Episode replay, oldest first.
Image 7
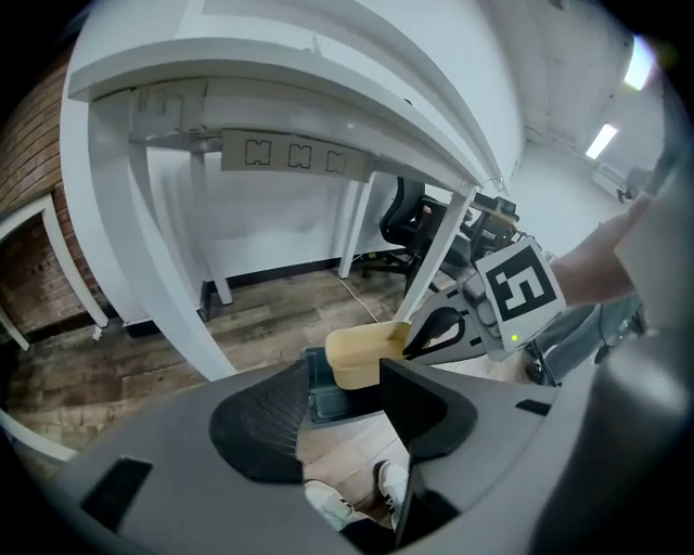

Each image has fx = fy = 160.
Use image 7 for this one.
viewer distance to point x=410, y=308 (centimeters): 71.0
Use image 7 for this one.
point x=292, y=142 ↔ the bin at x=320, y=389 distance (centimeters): 81.9
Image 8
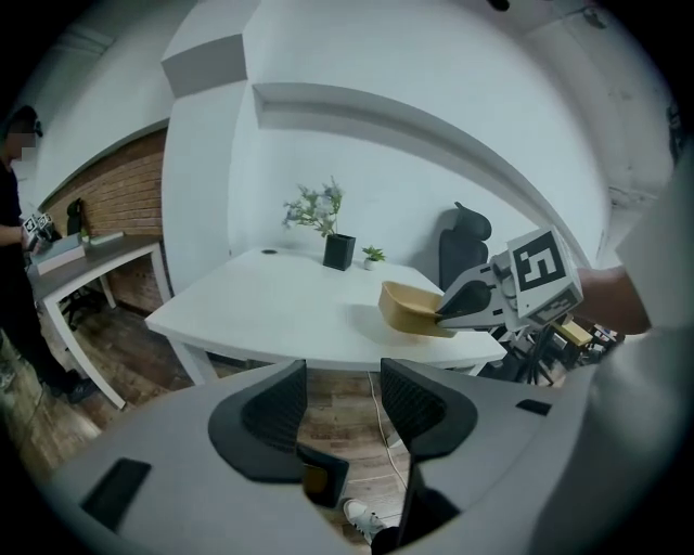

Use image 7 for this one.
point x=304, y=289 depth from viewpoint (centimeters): 98.0
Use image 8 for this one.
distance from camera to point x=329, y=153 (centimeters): 66.9
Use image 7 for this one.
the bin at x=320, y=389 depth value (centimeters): 50.6
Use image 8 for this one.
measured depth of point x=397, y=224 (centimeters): 83.1
